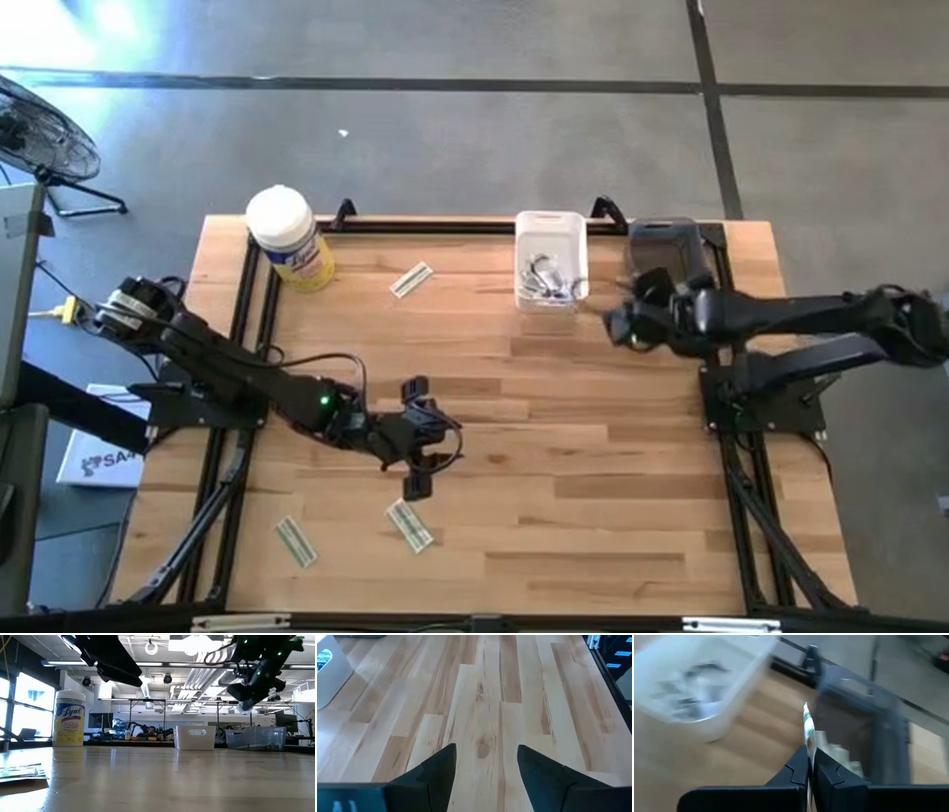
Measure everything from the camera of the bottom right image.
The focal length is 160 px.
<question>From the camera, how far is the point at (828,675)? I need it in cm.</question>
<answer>~26.0 centimeters.</answer>
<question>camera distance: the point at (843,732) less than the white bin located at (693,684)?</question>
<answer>Nope.</answer>
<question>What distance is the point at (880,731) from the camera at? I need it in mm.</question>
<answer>~297 millimeters.</answer>
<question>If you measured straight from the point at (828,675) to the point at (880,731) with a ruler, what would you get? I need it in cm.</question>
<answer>~14.6 centimeters.</answer>
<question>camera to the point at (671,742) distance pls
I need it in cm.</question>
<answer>~21.0 centimeters.</answer>
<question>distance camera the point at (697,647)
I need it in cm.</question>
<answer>~27.7 centimeters.</answer>
